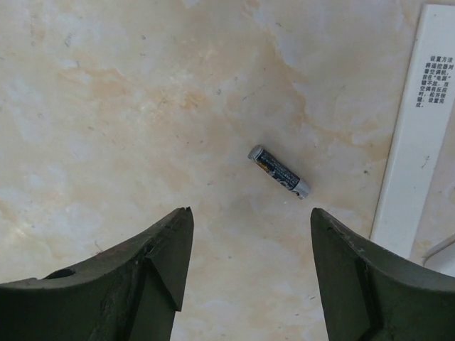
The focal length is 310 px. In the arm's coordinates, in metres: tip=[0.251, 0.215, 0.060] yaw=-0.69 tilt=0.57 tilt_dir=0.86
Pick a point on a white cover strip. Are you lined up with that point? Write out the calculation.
White cover strip: pixel (425, 128)
Going straight down, the gripper lands at: (249, 184)
Gap right in the picture: about 0.100 m
Gap up in the picture: about 0.037 m
Picture right, in the arm's axes = (cos(yaw), sin(yaw)) = (cos(-0.69), sin(-0.69)) = (0.771, -0.637)
Picture up, in the arm's axes = (-sin(yaw), cos(yaw)) = (0.637, 0.771)
Move = gap right * picture right + gap up * picture up = 0.100 * (0.771, -0.637) + 0.037 * (0.637, 0.771) = (0.101, -0.035) m
Goal = tip + move = (0.251, 0.215) + (0.101, -0.035) = (0.352, 0.180) m
Length of the move = sqrt(0.101^2 + (-0.035)^2) = 0.107 m
Lined up (within 0.02 m)? 0.107 >= 0.02, so no
